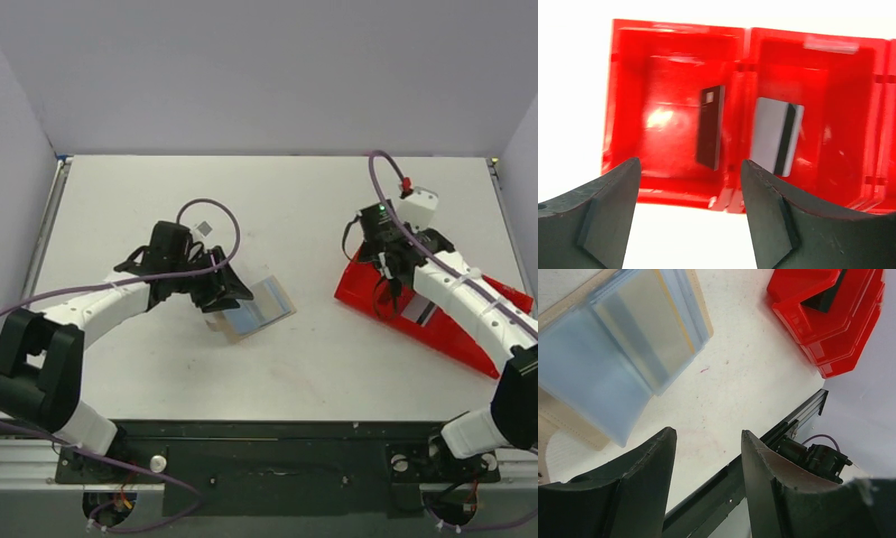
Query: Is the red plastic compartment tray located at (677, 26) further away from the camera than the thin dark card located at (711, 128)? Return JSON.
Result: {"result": false}
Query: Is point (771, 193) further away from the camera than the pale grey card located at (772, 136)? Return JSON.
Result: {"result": false}
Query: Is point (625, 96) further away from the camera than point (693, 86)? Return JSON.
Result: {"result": false}
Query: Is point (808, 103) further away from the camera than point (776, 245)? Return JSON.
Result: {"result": true}
